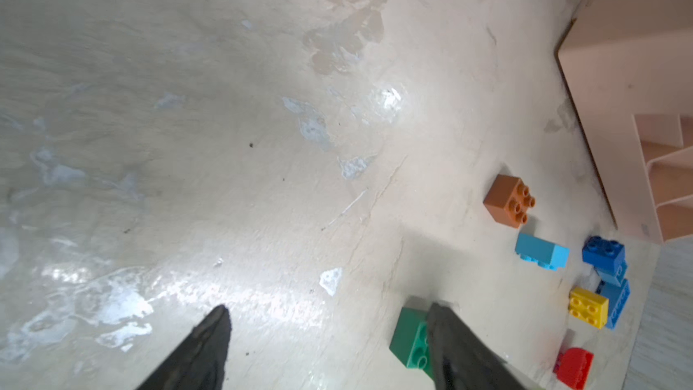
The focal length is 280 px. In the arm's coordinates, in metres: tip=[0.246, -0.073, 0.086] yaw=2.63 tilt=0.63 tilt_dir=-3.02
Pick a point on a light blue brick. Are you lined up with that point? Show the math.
Light blue brick: at (535, 250)
Going straight down, the gripper lands at: (274, 249)
Error right in the picture ≈ 0.247 m
Error up in the picture ≈ -0.047 m
Picture right, in the arm's axes = (cos(yaw), sin(yaw)) = (cos(2.63), sin(2.63)) = (-0.872, 0.490)
Picture up, in the arm's axes = (-sin(yaw), cos(yaw)) = (-0.490, -0.872)
Move = error right × picture right + error up × picture up = 0.247 × (-0.872, 0.490) + (-0.047) × (-0.490, -0.872) = (-0.192, 0.162) m
Goal = tip + move = (0.246, -0.073) + (-0.192, 0.162) = (0.054, 0.089) m
Distance to move = √((-0.192)² + 0.162²) = 0.251 m
Lined up (within 0.02 m)? 0.251 ≥ 0.02, so no
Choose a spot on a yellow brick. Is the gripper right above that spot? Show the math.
Yellow brick: at (588, 303)
Going straight down, the gripper lands at: (274, 249)
Error right in the picture ≈ 0.382 m
Error up in the picture ≈ -0.139 m
Picture right, in the arm's axes = (cos(yaw), sin(yaw)) = (cos(2.63), sin(2.63)) = (-0.872, 0.490)
Picture up, in the arm's axes = (-sin(yaw), cos(yaw)) = (-0.490, -0.872)
Move = error right × picture right + error up × picture up = 0.382 × (-0.872, 0.490) + (-0.139) × (-0.490, -0.872) = (-0.265, 0.308) m
Goal = tip + move = (0.246, -0.073) + (-0.265, 0.308) = (-0.019, 0.235) m
Distance to move = √((-0.265)² + 0.308²) = 0.406 m
Lined up (within 0.02 m)? 0.406 ≥ 0.02, so no
